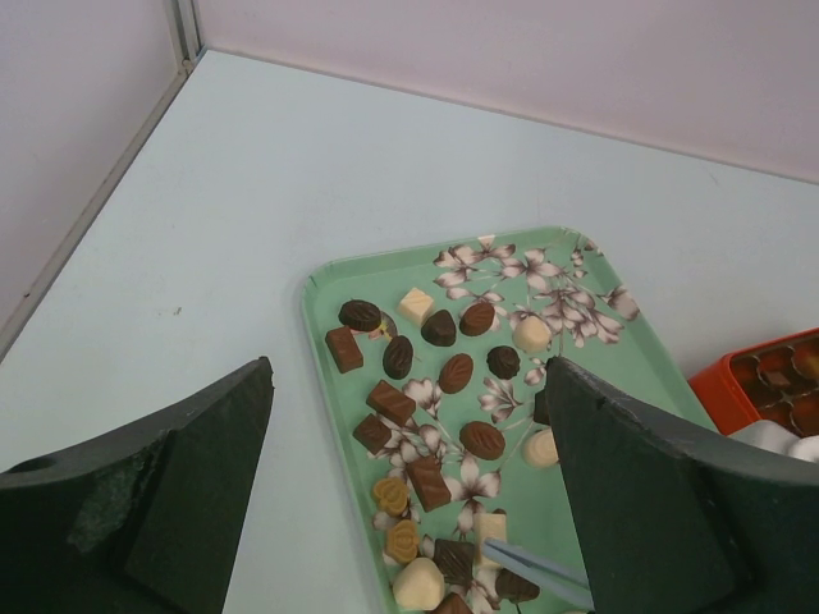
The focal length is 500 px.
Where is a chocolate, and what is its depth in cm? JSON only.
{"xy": [433, 493], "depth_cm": 34.9}
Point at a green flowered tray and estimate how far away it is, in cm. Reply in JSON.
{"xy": [547, 274], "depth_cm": 50.0}
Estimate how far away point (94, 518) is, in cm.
6.7
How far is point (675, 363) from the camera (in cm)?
47.0
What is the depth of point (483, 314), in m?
0.446
